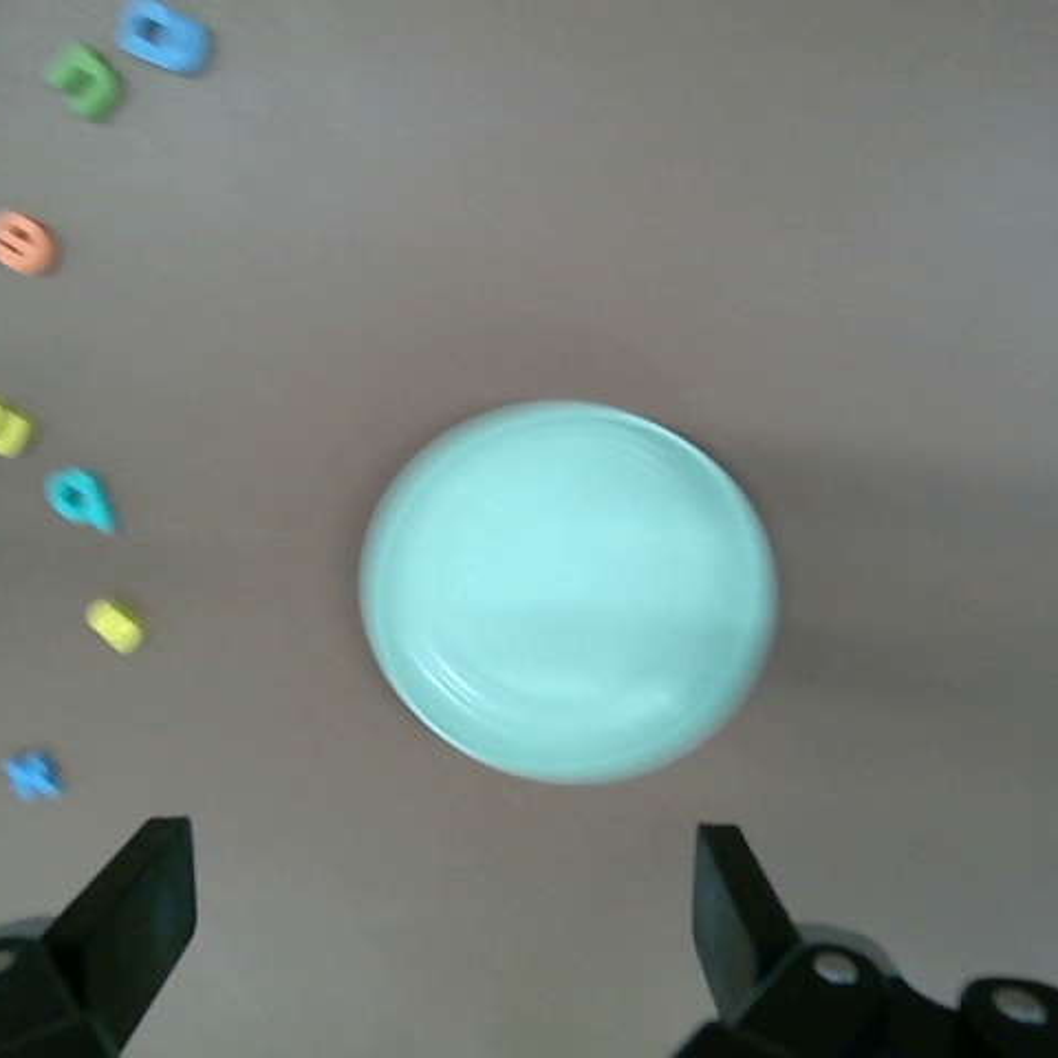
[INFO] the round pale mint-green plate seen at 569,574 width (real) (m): 0.201
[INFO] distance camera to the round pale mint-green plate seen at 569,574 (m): 0.439
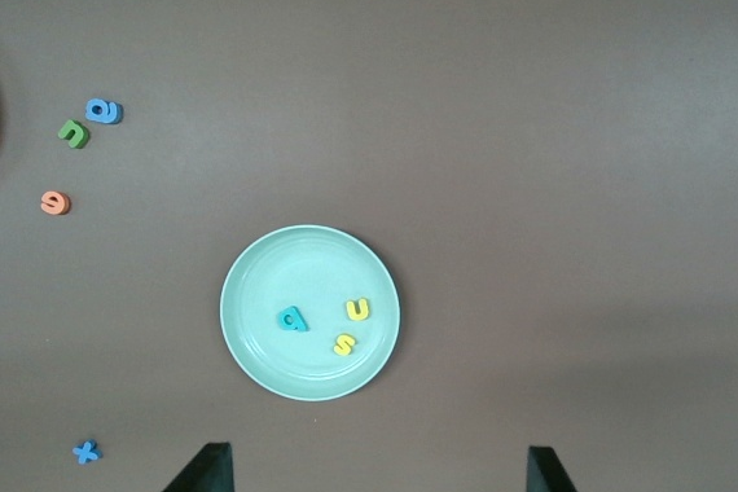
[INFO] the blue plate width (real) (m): 0.197
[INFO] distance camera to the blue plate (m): 0.564
